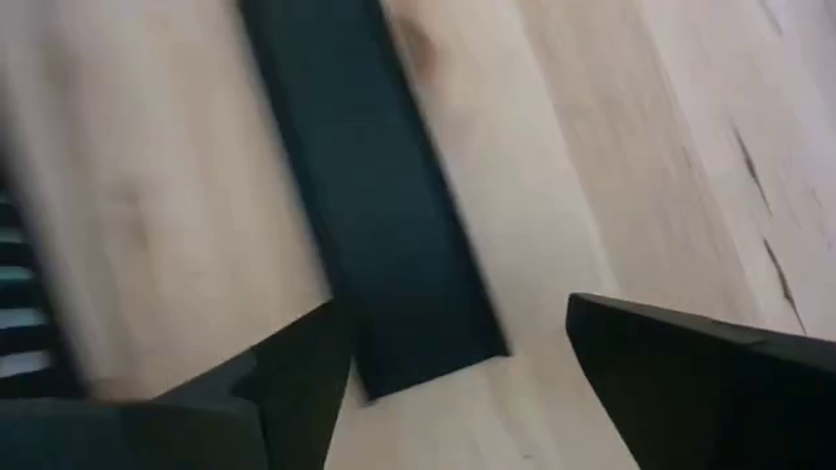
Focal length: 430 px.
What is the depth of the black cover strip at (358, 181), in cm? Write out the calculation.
Physical size ≈ 5.1 cm
Edge pixels: (303, 201), (435, 156)
Apparent size = √((435 − 303)² + (201 − 156)²) = 139 px
Depth = focal length × physical size ÷ apparent size = 430 × 5.1 ÷ 139 = 15.8 cm
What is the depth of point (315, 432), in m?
0.08
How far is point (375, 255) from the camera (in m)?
0.15
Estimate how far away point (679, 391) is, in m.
0.07
